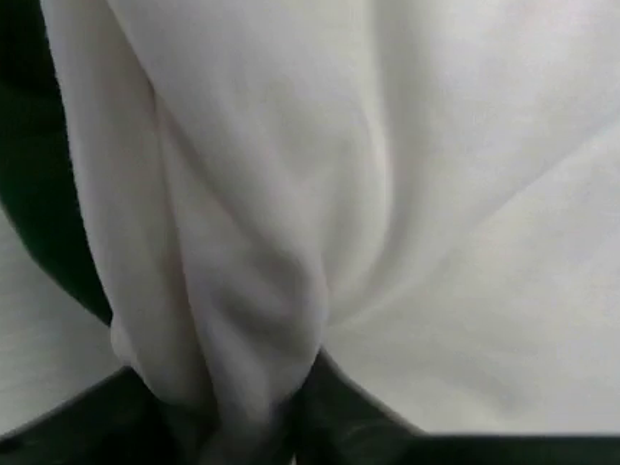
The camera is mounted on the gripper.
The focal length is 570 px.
[INFO] the spot at (439,22) vs the spot at (153,183) farther: the spot at (439,22)
[INFO] the spot at (577,19) camera distance: 161 mm
[INFO] the spot at (9,87) depth: 116 mm
[INFO] the spot at (274,199) depth: 118 mm
